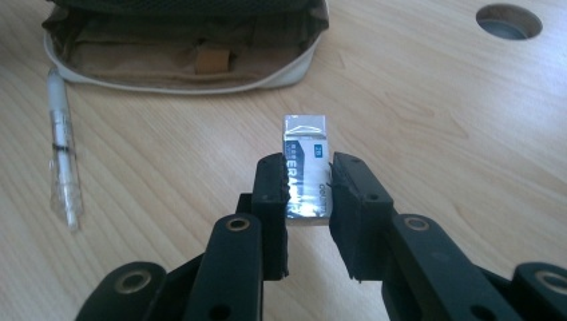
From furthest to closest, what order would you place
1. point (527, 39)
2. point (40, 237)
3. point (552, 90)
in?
point (527, 39)
point (552, 90)
point (40, 237)

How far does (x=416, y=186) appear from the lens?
0.566ft

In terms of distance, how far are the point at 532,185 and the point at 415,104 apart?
8.3 cm

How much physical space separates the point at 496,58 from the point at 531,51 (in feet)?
0.091

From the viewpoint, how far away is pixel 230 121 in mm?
206

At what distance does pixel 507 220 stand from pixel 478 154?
4.3 cm

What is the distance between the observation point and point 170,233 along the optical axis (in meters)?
0.167

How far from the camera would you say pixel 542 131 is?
186 millimetres

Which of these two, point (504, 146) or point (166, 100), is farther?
point (166, 100)

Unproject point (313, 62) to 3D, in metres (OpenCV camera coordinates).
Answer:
(0.024, -0.078, 0.231)

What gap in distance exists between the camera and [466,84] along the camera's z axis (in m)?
0.210

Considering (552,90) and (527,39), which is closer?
(552,90)

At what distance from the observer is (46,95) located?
0.756ft

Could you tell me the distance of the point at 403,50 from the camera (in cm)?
23.2

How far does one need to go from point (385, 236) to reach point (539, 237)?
0.140 metres

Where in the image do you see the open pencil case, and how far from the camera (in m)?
(179, 51), 0.242 m

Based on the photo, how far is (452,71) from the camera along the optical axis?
217mm

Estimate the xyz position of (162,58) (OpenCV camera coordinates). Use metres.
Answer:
(-0.100, -0.085, 0.240)
